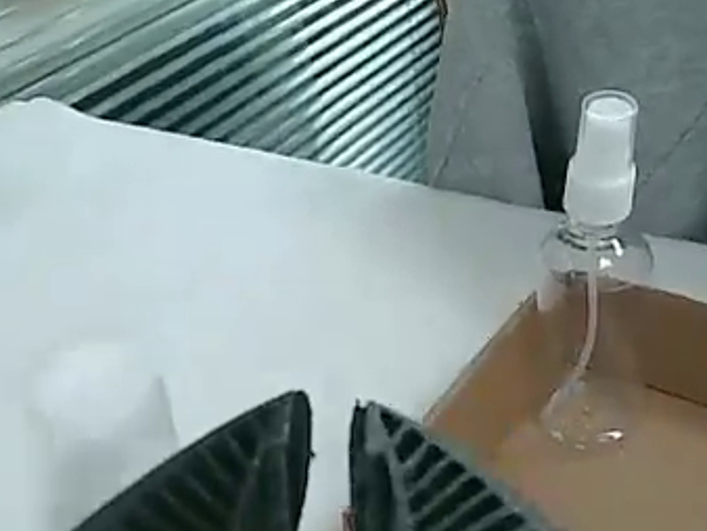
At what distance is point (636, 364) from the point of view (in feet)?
1.236

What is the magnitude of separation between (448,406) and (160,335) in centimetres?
19.5

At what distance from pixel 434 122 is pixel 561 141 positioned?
78 mm

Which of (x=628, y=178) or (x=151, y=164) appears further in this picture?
(x=151, y=164)

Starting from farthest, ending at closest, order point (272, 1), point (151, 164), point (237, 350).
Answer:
1. point (272, 1)
2. point (151, 164)
3. point (237, 350)

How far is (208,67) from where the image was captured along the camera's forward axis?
36.08 inches

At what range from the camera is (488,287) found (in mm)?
479

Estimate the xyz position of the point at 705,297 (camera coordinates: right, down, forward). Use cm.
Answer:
(16.9, 1.6, 44.8)

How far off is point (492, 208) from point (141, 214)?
21.6 centimetres

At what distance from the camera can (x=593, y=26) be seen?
459 mm

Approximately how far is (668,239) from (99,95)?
52.9 centimetres

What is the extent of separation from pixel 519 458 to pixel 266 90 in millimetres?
676

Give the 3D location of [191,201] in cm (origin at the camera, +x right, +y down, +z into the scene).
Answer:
(-10.1, -4.0, 59.1)

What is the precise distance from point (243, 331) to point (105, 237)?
14.1cm

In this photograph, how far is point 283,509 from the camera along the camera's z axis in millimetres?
120

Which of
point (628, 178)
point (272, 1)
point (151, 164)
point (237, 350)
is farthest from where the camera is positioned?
point (272, 1)

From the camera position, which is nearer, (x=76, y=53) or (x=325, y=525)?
(x=325, y=525)

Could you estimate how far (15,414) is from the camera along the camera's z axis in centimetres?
45.1

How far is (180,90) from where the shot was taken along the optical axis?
896 millimetres

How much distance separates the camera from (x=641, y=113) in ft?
1.533

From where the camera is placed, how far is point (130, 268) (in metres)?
0.539

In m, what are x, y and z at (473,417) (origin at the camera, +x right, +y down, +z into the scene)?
(0.046, 0.059, 0.362)
